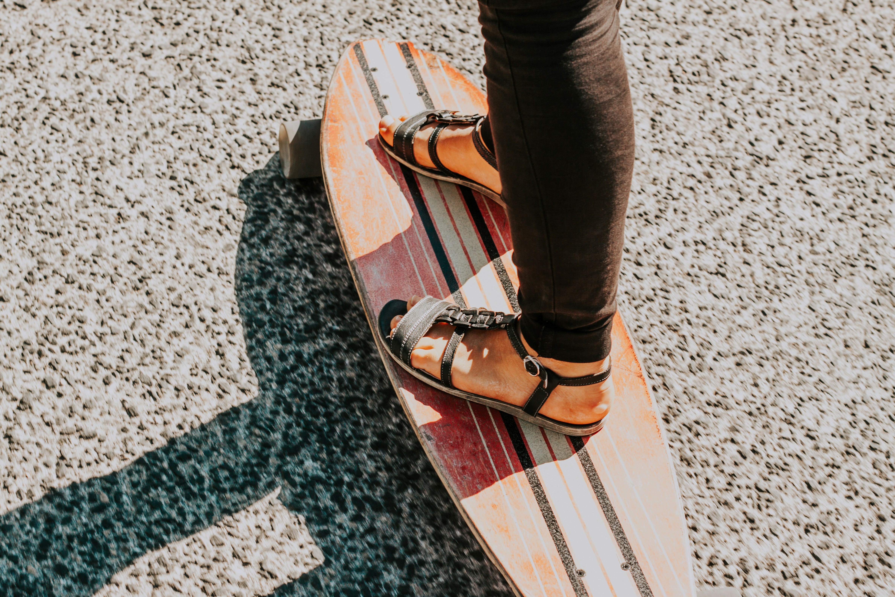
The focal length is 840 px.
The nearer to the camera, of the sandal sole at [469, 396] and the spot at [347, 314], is the sandal sole at [469, 396].
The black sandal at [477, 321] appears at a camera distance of 82 cm.
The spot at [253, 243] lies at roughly 97 cm from the camera.
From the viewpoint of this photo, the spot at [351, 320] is 94 cm away.
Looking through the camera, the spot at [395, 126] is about 97 cm away.
